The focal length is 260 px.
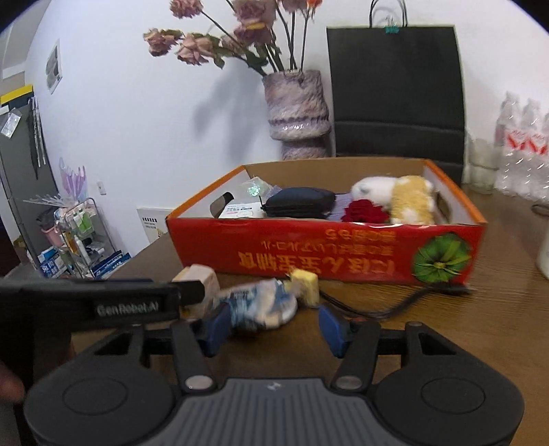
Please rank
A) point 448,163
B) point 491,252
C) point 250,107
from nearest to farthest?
point 491,252 → point 448,163 → point 250,107

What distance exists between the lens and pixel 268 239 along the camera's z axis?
235 millimetres

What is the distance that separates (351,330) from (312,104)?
465mm

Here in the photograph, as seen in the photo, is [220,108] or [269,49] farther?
[220,108]

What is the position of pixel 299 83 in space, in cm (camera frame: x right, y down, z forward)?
(4.3, -31.0, 41.1)

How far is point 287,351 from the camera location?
0.19 meters

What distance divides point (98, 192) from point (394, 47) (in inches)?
63.20

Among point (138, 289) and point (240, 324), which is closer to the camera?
point (138, 289)

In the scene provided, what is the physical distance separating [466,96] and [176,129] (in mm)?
846

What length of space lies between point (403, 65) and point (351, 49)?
0.10m

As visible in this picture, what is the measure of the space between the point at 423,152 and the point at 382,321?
345mm

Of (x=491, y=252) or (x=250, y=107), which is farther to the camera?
(x=250, y=107)

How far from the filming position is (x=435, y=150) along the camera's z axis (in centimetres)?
36.3

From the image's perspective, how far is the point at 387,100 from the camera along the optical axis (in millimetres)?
366

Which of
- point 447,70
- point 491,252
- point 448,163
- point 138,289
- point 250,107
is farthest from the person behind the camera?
point 250,107

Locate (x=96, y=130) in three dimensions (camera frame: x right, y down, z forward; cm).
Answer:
(-92.8, -60.8, 97.8)

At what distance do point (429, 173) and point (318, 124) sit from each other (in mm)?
241

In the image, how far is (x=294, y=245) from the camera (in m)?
0.23

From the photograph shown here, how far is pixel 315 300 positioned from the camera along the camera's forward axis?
0.722 feet

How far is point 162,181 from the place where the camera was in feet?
3.03

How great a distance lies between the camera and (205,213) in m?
0.33

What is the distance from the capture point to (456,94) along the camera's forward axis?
0.28 meters

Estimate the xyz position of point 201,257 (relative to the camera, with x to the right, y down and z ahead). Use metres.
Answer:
(-0.084, 0.011, 0.279)
